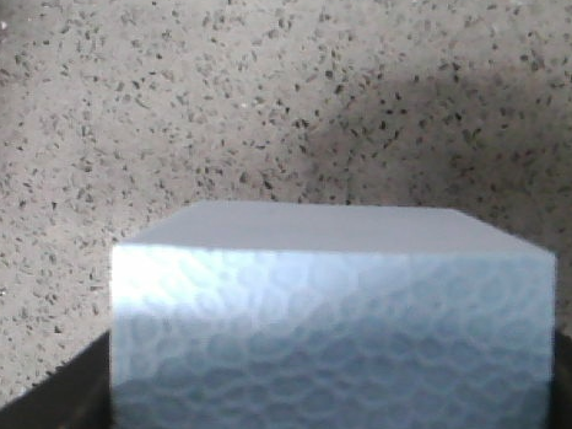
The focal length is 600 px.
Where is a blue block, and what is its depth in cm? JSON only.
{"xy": [292, 338], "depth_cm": 8.5}
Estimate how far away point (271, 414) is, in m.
0.085
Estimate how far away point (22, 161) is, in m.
0.189
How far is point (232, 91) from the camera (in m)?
0.181
